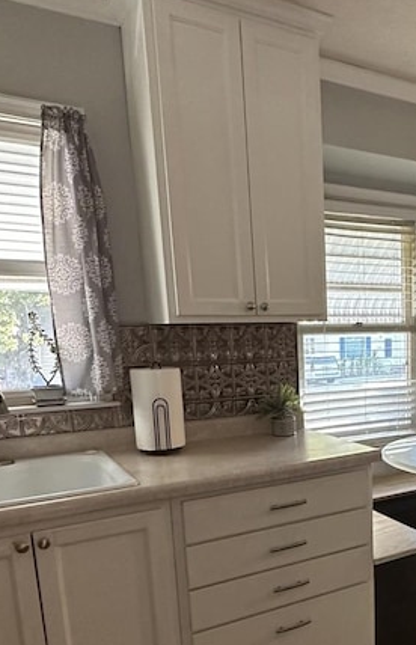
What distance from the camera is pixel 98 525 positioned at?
1617 millimetres

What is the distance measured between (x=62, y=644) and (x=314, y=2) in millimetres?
2326

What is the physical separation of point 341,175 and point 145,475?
212 centimetres

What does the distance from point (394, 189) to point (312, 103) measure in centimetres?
119

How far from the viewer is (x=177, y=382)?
6.83 ft

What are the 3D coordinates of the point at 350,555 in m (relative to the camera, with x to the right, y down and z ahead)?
(0.52, 0.86, 1.89)

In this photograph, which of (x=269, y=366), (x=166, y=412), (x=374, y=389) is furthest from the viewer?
(x=374, y=389)

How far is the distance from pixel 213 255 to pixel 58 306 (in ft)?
1.96

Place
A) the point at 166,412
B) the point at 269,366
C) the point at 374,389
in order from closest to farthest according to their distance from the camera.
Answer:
1. the point at 166,412
2. the point at 269,366
3. the point at 374,389

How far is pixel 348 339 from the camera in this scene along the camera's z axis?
10.4 ft

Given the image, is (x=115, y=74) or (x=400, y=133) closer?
(x=115, y=74)

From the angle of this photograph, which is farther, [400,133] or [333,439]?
[400,133]

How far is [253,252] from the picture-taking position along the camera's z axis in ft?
7.29

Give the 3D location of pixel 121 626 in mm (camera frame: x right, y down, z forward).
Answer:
(-261, 921, 1625)

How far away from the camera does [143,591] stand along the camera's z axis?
1652 mm

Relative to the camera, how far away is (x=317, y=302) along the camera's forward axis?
231 cm

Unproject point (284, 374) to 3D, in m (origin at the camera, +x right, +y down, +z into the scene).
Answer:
(0.35, 0.25, 2.52)

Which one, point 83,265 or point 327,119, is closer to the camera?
point 83,265

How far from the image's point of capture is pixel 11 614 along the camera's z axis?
5.02 feet

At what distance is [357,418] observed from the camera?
125 inches

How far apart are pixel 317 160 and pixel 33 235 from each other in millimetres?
1107

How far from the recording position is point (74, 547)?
1593mm

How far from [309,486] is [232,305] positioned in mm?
740
